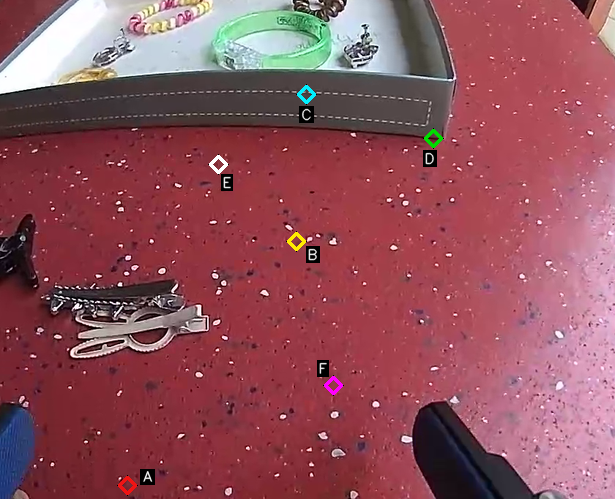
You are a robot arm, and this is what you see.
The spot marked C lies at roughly 21.1 cm from the camera.
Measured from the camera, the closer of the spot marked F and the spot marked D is the spot marked F.
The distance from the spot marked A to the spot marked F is 7.7 cm.
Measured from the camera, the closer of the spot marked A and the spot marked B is the spot marked A.
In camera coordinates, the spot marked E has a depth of 21.6 cm.
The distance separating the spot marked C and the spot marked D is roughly 6.9 cm.
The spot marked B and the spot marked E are 6.2 cm apart.
